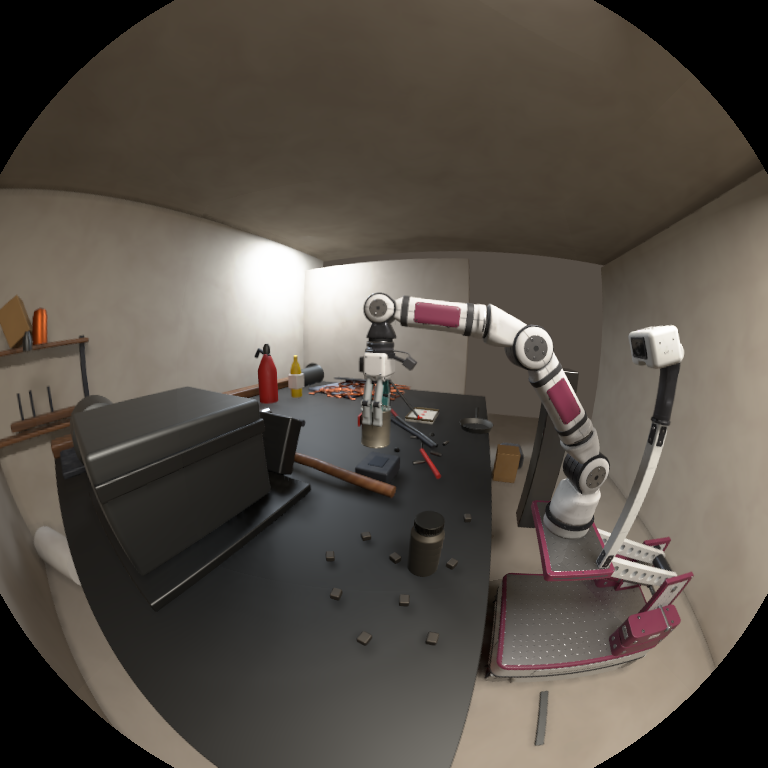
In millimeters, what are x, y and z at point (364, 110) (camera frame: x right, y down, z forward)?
(-94, -1323, 778)

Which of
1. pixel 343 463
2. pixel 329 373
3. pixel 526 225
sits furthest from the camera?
pixel 329 373

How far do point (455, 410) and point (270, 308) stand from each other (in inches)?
91.36

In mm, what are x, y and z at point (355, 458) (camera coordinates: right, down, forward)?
(-126, 329, 1127)

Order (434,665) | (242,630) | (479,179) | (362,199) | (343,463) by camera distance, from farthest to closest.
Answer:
(362,199), (479,179), (343,463), (242,630), (434,665)

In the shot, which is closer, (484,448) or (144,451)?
(144,451)

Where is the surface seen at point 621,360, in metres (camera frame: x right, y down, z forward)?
(2.551, -0.252, 2.012)

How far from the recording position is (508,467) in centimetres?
216.8

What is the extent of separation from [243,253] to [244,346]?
3.282ft

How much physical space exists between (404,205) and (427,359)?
165.4 centimetres

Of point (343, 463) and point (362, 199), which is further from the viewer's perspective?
point (362, 199)

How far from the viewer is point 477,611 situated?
1.253 ft

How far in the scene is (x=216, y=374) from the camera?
2185 mm

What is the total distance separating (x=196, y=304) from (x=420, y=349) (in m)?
2.37

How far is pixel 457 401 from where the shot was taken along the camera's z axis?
85.80 inches

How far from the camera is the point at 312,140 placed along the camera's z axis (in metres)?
0.99

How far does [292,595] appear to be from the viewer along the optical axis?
1.376 ft

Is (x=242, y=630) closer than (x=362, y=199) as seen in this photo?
Yes

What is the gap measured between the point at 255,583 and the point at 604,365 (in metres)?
3.66

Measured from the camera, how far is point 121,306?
1.18 meters

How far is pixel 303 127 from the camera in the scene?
868mm

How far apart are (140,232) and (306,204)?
1433 mm

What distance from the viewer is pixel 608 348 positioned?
232.4 centimetres
